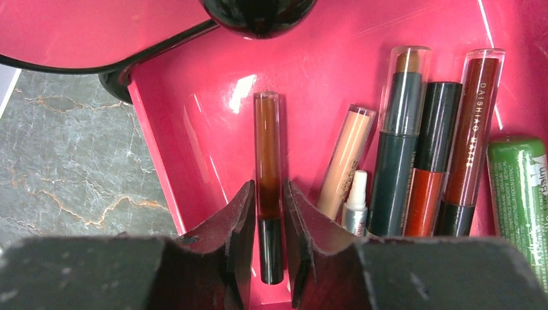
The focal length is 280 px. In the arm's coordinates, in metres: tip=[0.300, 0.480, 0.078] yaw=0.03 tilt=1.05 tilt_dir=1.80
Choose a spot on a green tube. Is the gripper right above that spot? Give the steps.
Green tube: at (516, 153)
Where the gripper would land: (269, 187)
Offset right in the picture ≈ 0.106 m
Offset up in the picture ≈ 0.013 m
Picture right, in the arm's axes = (cos(yaw), sin(yaw)) = (cos(0.03), sin(0.03)) = (1.000, 0.030)
Picture up, in the arm's axes = (-sin(yaw), cos(yaw)) = (-0.030, 1.000)
Move = offset right × picture right + offset up × picture up = 0.106 × (1.000, 0.030) + 0.013 × (-0.030, 1.000) = (0.106, 0.016) m
Target = tip + move = (0.300, 0.480) + (0.106, 0.016) = (0.406, 0.496) m
Length of the move = √(0.106² + 0.016²) = 0.107 m
Lined up (within 0.02 m)? 0.107 ≥ 0.02, so no
